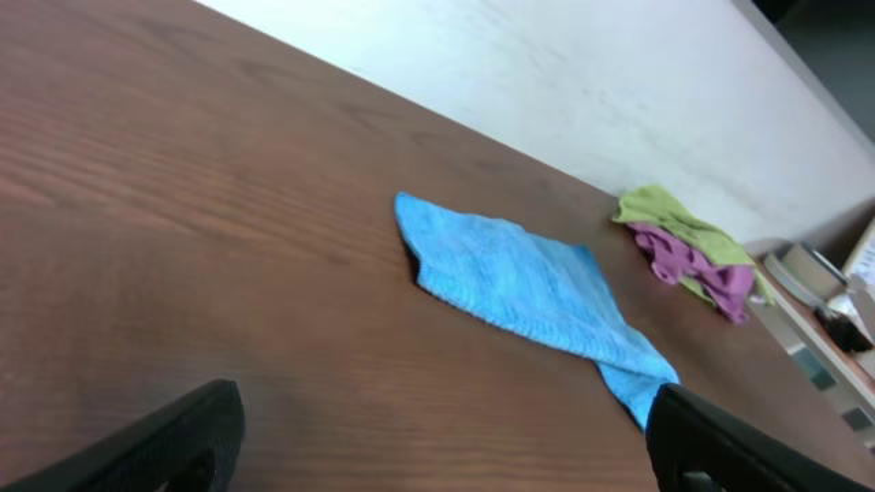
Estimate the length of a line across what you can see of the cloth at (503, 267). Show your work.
True size ≈ 33.4 cm
Edge pixels: (397, 200), (677, 377)
Size in pixels = √((677 - 397)² + (377 - 200)²) = 331 px
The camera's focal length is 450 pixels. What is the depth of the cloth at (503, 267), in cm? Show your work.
Distance = focal length × true size / size in pixels = 450 × 33.4 / 331 = 45.4 cm
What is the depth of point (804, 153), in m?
1.033
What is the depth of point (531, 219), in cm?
59.6
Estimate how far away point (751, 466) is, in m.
0.064
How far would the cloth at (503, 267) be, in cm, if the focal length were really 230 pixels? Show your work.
Distance = focal length × true size / size in pixels = 230 × 33.4 / 331 = 23.2 cm
